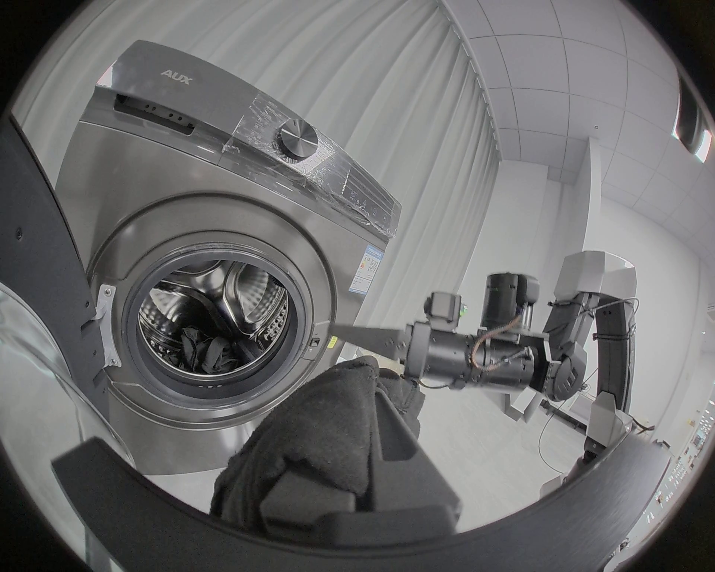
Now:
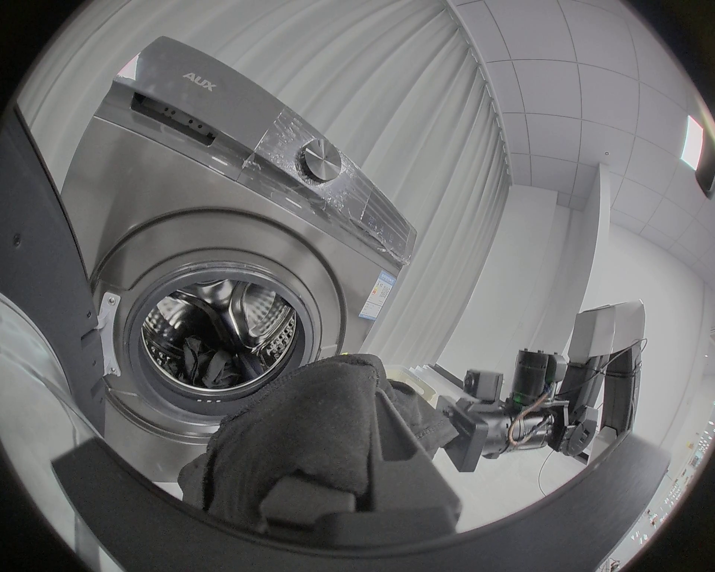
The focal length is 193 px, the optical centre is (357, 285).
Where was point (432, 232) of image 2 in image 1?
[421, 210]
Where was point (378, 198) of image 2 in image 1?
[358, 172]
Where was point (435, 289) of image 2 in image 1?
[428, 268]
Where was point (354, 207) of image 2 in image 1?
[334, 182]
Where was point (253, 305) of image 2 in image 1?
[248, 293]
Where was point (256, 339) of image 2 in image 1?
[252, 325]
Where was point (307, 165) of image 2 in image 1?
[284, 144]
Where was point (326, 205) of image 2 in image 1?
[306, 181]
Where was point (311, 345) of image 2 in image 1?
[303, 321]
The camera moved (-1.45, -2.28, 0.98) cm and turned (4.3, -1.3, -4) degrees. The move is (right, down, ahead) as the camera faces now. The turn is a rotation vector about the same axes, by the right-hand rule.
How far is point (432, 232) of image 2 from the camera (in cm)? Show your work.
In image 1: (421, 210)
Lens distortion: small
With the camera's turn undone = (421, 210) rotated by (-4.3, 1.3, 4) degrees = (429, 230)
Parallax in x = 429 - 432 = -3 px, too small to triangulate
Depth by eye ~ 121.7 cm
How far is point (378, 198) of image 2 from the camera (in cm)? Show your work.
In image 1: (358, 172)
Lens distortion: too large to triangulate
Depth by eye ~ 33.2 cm
